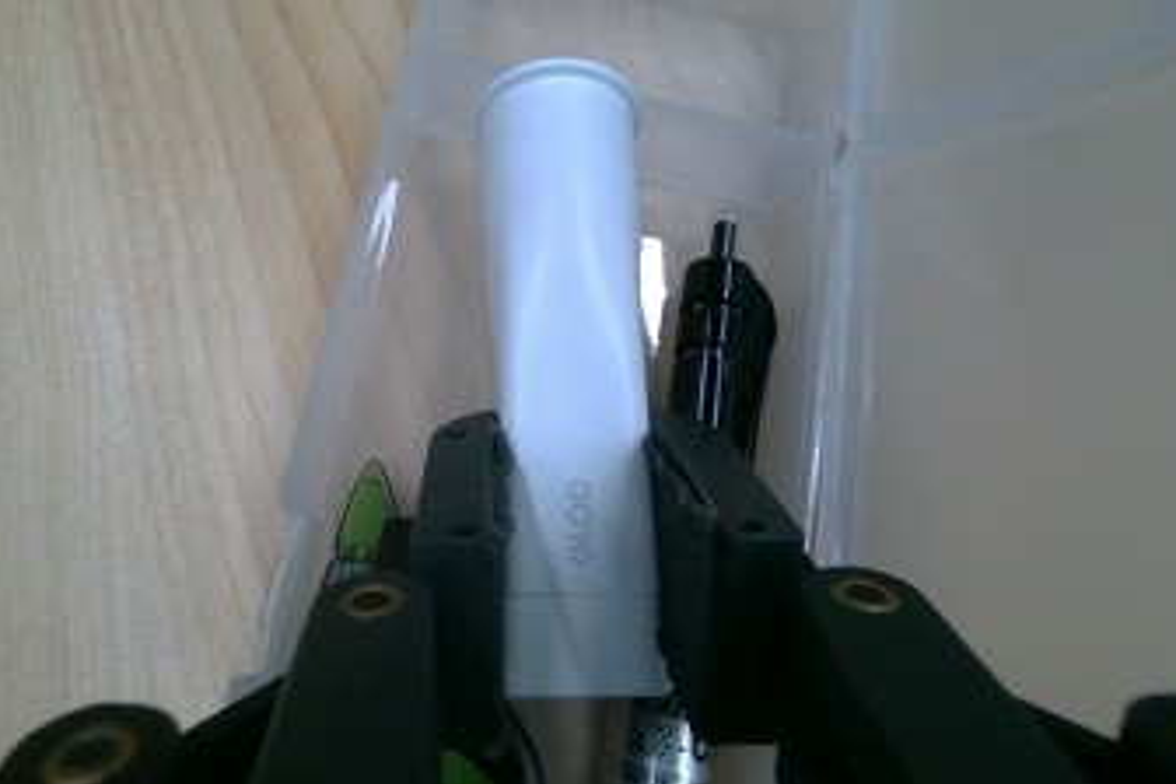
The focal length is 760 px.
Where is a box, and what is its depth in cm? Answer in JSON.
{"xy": [351, 330], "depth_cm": 12.6}
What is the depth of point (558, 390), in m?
0.088
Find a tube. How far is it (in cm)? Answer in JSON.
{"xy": [565, 330], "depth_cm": 8.9}
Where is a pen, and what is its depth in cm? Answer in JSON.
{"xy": [719, 330], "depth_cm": 11.3}
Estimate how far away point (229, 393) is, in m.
0.121
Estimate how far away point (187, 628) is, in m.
0.112
